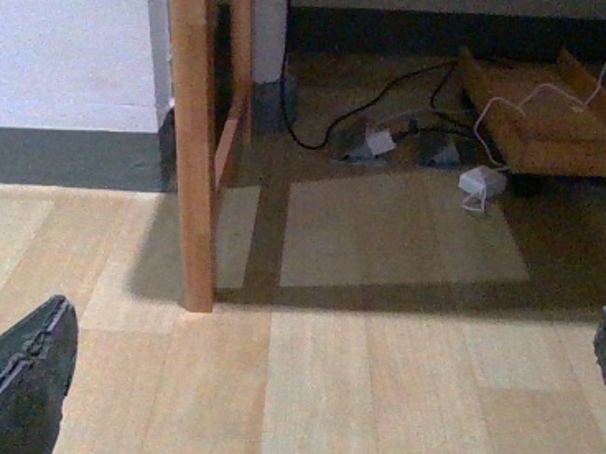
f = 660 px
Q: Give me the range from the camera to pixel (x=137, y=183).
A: about 43.7 in
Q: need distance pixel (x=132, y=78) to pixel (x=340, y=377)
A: about 23.0 in
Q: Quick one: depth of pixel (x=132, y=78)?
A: about 40.7 in
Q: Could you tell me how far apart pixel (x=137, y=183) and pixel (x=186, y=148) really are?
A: about 16.5 in
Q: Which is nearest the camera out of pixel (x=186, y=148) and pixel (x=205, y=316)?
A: pixel (x=186, y=148)
